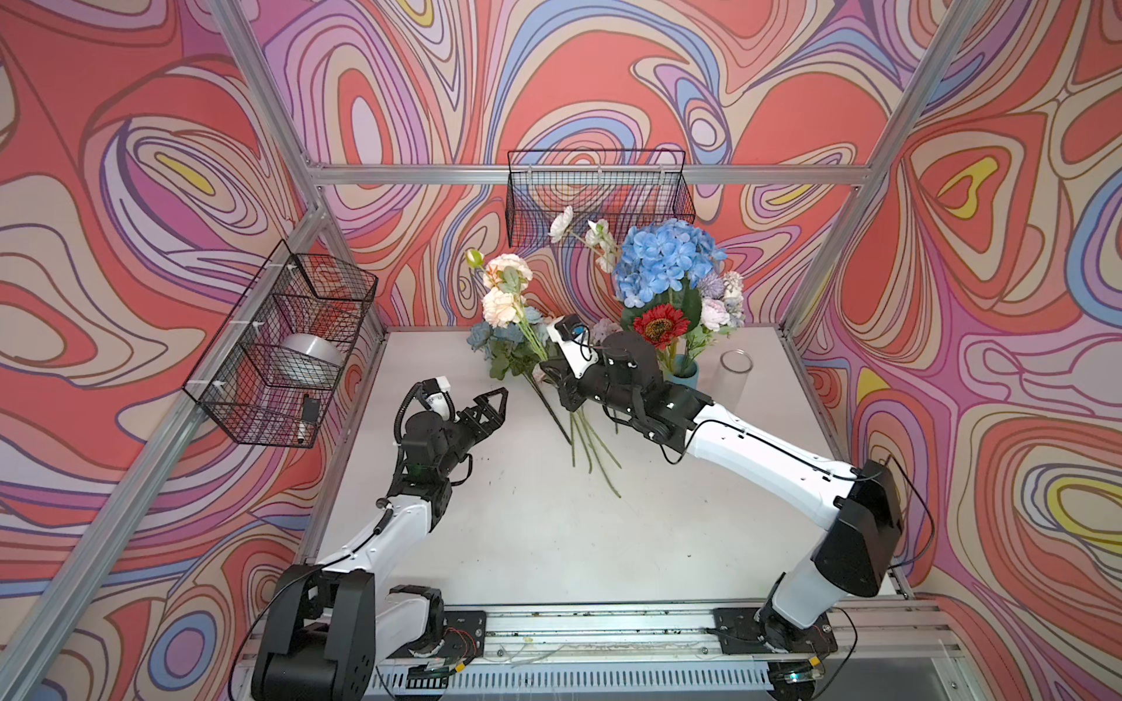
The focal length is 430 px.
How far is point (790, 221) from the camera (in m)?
1.05
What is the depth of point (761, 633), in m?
0.73
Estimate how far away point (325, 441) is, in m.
1.00
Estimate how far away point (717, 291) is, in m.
0.83
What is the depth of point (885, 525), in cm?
47.4
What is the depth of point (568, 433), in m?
1.01
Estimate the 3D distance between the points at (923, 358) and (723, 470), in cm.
57.0
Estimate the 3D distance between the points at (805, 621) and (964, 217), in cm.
71.4
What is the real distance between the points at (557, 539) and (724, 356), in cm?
51.7
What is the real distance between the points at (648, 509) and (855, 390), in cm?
56.9
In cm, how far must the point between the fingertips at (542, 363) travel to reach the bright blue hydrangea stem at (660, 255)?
26.3
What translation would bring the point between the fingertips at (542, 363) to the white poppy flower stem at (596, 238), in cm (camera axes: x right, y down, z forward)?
10.0, -23.8, 6.4
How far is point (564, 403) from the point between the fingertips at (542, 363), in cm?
10.1
